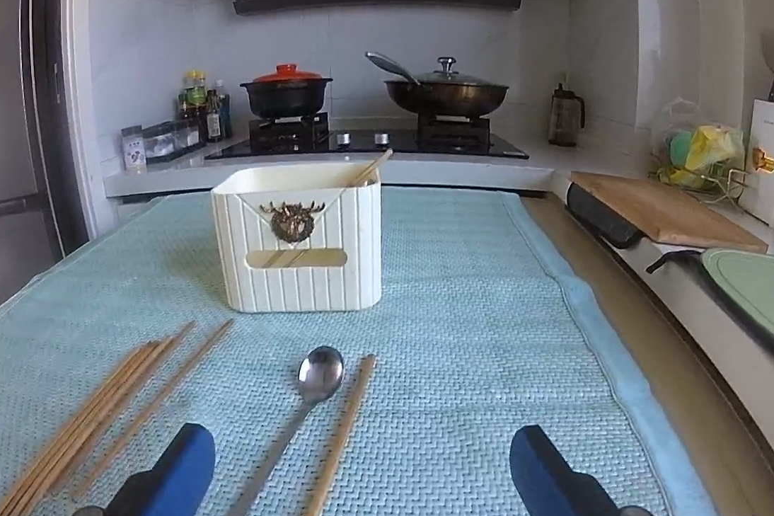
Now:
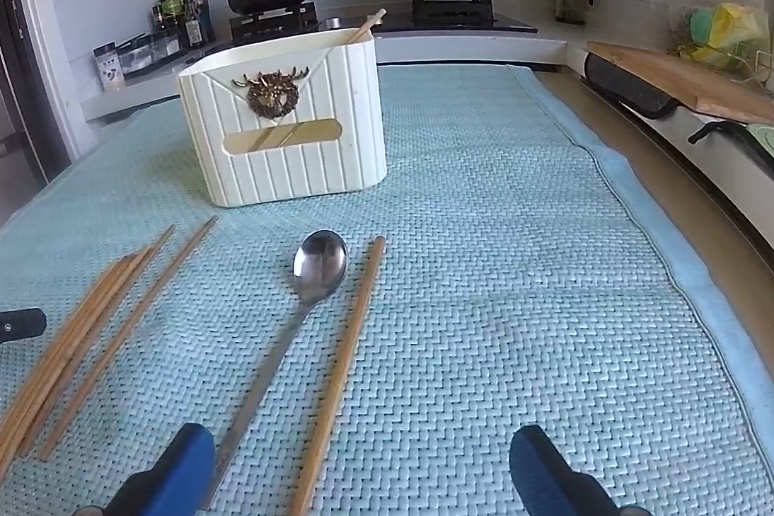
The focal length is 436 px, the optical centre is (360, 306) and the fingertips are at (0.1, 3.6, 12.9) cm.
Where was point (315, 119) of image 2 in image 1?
[326, 247]
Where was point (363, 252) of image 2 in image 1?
[357, 365]
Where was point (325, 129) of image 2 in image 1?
[333, 256]
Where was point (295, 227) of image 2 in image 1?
[300, 338]
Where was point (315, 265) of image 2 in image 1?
[317, 373]
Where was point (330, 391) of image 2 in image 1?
[324, 473]
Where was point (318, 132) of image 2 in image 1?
[327, 258]
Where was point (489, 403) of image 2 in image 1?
[448, 490]
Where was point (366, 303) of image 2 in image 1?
[357, 407]
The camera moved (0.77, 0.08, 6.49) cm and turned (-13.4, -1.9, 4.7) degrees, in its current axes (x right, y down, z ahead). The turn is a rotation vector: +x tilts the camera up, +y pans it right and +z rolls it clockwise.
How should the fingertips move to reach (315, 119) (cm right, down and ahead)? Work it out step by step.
Same point in image 1: (326, 247)
Lens distortion: too large to triangulate
Estimated depth ~ 31.4 cm
Right of the camera ~ -3.4 cm
Down from the camera ~ -14.4 cm
From the fingertips = (right, down, depth) - fingertips = (-3.4, -14.4, 31.4) - (0.1, 3.6, 12.9) = (-3.5, -18.0, 18.5) cm
Between the fingers? no
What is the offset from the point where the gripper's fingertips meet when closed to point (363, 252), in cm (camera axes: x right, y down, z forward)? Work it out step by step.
Same point in image 1: (357, 365)
Lens distortion: too large to triangulate
Estimated depth ~ 29.3 cm
Right of the camera = (x - centre x) * depth / focal length = (363 - 360) * 29.3 / 436 = 0.2 cm
Down from the camera = (y - centre y) * depth / focal length = (252 - 306) * 29.3 / 436 = -3.6 cm
From the fingertips = (right, down, depth) - fingertips = (0.2, -3.6, 29.3) - (0.1, 3.6, 12.9) = (0.1, -7.2, 16.4) cm
Between the fingers? no
